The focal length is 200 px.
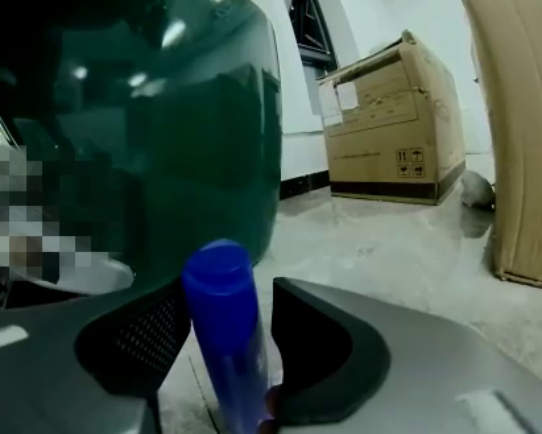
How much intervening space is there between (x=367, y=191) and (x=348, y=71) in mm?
444

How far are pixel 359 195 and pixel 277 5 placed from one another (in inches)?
45.59

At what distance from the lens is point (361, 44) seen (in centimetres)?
120.4

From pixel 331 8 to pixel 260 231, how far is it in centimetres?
200.3

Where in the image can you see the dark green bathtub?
[148, 89]

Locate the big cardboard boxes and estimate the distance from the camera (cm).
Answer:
(397, 120), 54.2 cm

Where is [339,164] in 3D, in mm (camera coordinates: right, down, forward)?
(285, -209, 793)

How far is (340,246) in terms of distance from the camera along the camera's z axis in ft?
1.438

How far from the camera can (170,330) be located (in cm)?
7.8

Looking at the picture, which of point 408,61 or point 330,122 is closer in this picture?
point 408,61

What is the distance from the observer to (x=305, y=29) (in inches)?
53.57

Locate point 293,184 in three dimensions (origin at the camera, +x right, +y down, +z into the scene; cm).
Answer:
(11.6, -16.5, 100.9)

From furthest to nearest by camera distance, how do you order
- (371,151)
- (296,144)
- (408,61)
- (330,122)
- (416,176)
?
(296,144) > (330,122) > (371,151) > (416,176) > (408,61)

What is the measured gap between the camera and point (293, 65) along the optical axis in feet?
2.931

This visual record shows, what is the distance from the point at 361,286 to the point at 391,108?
21.95 inches

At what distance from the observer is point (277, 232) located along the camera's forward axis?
58.2cm

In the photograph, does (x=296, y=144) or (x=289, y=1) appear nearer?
(x=296, y=144)

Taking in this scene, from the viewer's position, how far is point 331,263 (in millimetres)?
378

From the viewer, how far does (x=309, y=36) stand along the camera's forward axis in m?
1.384
